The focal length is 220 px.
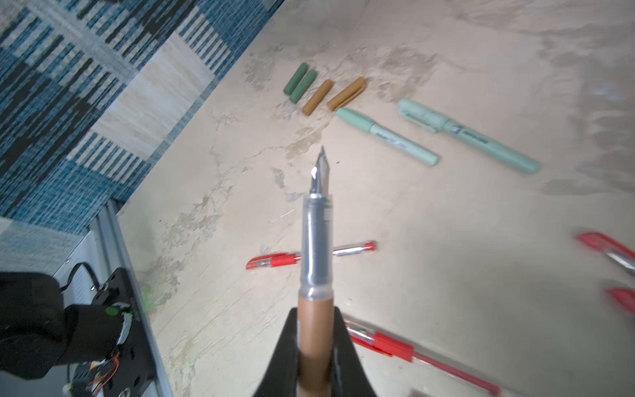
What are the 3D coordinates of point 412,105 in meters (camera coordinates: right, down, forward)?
(0.108, -0.093, 0.246)

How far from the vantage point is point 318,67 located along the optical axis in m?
0.366

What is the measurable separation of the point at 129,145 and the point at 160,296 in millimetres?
358

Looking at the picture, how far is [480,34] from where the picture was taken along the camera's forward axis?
0.845ft

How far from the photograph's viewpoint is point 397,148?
247 mm

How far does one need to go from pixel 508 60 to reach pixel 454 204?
0.160 m

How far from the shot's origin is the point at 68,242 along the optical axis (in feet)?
1.632

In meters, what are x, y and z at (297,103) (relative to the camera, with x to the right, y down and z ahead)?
(-0.027, -0.136, 0.353)

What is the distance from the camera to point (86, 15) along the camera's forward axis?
1.257 feet

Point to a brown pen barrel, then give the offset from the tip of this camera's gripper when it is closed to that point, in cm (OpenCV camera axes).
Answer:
[316, 336], offset (0.2, -1.1, -2.7)

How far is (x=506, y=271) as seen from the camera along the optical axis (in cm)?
16.7

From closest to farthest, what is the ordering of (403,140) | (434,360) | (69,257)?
1. (434,360)
2. (403,140)
3. (69,257)

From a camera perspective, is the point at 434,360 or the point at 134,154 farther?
the point at 134,154

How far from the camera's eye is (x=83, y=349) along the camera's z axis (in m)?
0.263

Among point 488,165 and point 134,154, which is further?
point 134,154

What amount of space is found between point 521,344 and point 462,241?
0.230ft

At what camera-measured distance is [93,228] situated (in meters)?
0.490

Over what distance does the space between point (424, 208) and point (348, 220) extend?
0.074m
